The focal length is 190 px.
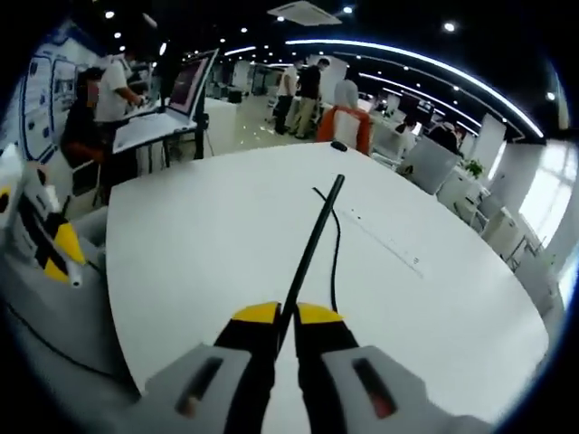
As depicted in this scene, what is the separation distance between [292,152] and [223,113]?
60.75 inches

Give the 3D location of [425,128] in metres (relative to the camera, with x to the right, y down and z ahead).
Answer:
(2.160, -1.420, 2.203)

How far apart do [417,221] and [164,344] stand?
2.422 ft

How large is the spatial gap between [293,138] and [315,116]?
725mm

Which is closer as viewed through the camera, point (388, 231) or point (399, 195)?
point (388, 231)

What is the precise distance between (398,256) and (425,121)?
3039mm

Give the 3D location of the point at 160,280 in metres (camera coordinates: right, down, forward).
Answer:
(-0.226, 0.110, 0.266)

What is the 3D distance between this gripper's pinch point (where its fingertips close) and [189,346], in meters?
0.203

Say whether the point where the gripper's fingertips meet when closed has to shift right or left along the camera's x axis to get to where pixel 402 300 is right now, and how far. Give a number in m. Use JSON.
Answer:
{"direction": "right", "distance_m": 0.223}

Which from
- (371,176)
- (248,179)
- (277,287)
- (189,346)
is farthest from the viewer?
(371,176)

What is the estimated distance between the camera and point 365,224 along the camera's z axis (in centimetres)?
48.4

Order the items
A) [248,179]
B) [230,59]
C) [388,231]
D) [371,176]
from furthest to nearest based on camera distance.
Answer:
[230,59] → [371,176] → [248,179] → [388,231]

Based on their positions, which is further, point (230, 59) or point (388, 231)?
point (230, 59)

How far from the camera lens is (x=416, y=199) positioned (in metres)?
0.688

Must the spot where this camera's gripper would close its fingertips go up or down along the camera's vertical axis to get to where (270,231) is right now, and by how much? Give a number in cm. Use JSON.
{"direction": "up", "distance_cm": 3.2}

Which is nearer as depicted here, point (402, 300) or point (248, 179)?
point (402, 300)

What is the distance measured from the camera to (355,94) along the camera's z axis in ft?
8.369

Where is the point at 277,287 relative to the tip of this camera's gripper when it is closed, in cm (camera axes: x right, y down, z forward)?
(-2.5, 5.5, 18.3)

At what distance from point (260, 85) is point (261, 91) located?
0.886 ft

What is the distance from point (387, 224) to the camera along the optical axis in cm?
50.3

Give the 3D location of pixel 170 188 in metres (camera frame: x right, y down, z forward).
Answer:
(-0.345, -0.087, 0.473)

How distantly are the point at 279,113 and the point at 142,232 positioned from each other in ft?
14.459

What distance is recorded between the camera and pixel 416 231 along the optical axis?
0.502 meters

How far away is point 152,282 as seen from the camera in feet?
0.848

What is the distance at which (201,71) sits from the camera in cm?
41.1

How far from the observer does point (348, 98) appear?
2595 mm

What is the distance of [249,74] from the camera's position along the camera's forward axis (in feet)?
16.363
